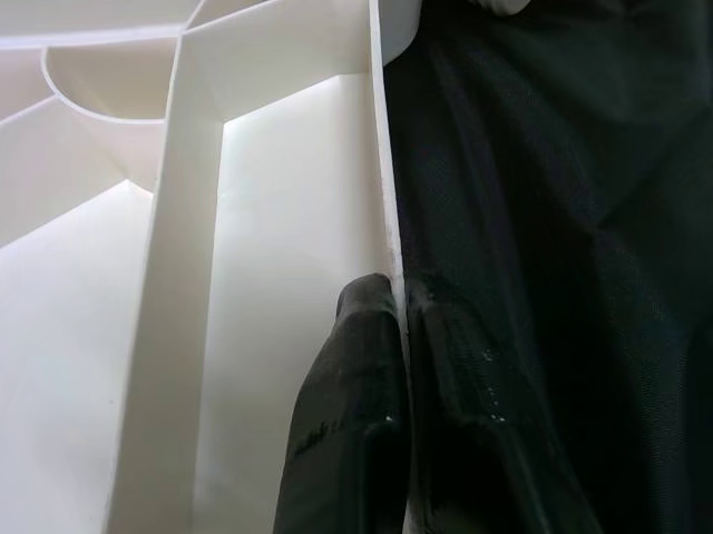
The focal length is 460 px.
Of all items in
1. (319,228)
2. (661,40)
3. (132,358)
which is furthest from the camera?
(661,40)

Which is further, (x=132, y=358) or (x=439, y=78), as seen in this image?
(x=439, y=78)

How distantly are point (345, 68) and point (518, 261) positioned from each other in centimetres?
10.2

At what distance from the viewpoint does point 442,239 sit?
168 millimetres

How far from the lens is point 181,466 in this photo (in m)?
0.124

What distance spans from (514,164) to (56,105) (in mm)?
176

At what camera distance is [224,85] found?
0.590 ft

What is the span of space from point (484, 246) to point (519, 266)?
0.014 meters

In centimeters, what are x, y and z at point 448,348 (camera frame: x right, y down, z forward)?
(1.2, 1.2, 6.5)

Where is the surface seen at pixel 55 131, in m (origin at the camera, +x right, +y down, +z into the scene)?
(-0.117, -0.051, 0.171)

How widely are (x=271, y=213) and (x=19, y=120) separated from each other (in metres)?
0.097

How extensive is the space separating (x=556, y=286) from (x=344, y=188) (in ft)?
0.275

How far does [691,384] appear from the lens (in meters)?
0.143

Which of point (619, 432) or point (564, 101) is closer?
point (619, 432)

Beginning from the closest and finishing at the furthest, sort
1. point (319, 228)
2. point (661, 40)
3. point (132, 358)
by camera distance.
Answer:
point (132, 358), point (319, 228), point (661, 40)

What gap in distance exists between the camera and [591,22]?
22.0 cm

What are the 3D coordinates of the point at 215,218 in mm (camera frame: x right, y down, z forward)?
(-55, -18, 172)

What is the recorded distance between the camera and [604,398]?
0.467 feet

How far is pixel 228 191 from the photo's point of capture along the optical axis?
6.96 inches

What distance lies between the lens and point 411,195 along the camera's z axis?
0.178 m

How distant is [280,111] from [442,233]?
85mm

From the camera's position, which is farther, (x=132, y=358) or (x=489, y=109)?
(x=489, y=109)

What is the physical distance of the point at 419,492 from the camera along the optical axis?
0.221 ft
